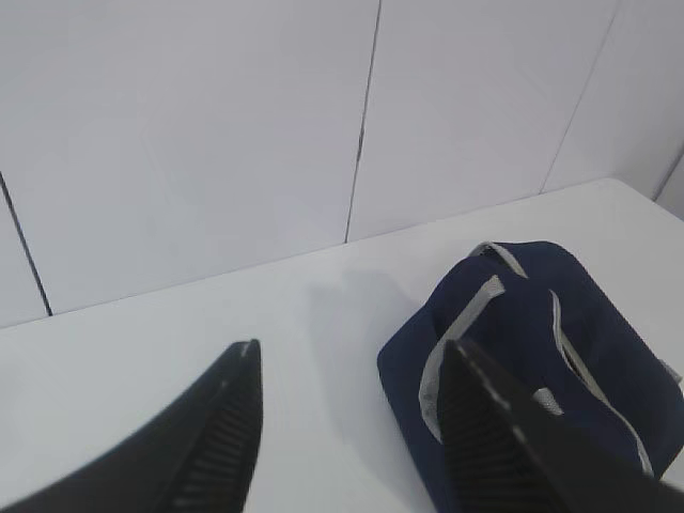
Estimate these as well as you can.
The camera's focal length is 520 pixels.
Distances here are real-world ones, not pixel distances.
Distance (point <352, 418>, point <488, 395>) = 51 cm
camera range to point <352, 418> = 57 cm
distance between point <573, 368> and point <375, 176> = 39 cm
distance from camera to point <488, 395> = 9 cm
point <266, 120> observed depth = 59 cm
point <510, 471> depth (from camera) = 8 cm
